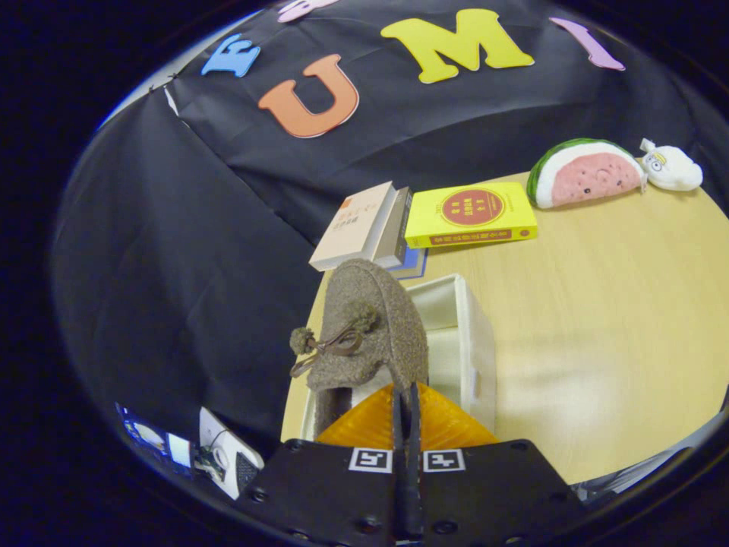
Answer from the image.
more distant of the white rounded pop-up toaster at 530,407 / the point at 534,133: Can't see any white rounded pop-up toaster
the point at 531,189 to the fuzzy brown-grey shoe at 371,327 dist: 50.1 cm
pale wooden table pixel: 607,319
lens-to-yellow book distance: 45.4 cm
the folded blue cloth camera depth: No folded blue cloth visible
